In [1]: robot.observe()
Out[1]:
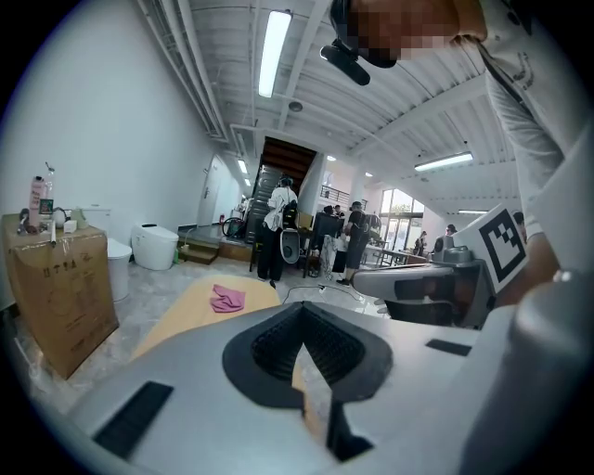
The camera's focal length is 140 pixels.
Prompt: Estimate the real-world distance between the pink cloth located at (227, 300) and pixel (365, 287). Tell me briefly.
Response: Looks like 2.1 feet.

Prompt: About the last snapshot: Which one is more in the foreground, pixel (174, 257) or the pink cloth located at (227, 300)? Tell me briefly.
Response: The closer one is the pink cloth located at (227, 300).

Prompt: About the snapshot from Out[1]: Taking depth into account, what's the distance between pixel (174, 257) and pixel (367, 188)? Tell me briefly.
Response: My estimate is 21.7 feet.

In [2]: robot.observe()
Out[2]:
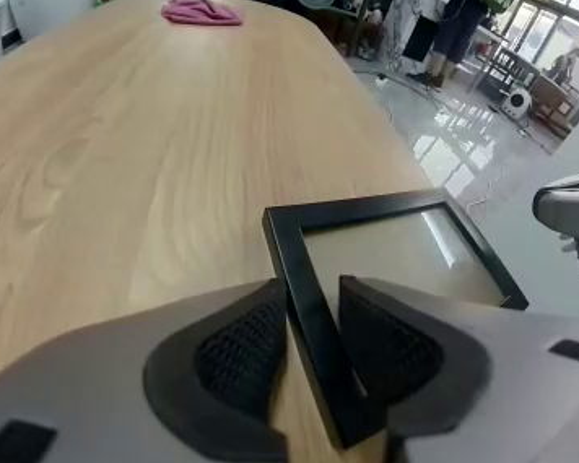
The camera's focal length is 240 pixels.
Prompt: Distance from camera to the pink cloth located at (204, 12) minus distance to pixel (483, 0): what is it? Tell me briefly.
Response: Estimated -2.4 feet.

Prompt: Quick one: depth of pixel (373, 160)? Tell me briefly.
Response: Close to 0.6 feet.

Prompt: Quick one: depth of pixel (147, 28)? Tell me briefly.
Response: About 0.8 feet.

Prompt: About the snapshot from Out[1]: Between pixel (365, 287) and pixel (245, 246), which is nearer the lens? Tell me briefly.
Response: Pixel (365, 287) is in front.

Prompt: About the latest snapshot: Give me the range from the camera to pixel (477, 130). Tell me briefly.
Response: About 4.9 feet.

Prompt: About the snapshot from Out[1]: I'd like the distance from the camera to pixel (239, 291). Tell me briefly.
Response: Roughly 2.3 feet.

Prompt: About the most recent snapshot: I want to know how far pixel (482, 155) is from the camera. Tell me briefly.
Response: Roughly 4.2 feet.

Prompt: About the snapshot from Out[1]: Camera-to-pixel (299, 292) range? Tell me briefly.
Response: 5.8 feet or so.

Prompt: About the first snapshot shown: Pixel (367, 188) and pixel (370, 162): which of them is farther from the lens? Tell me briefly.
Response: Pixel (367, 188), I'd say.

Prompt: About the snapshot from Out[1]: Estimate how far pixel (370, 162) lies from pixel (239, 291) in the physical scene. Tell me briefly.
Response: Just about 12.1 feet.

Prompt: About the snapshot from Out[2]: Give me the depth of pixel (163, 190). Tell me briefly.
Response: Approximately 0.4 feet.

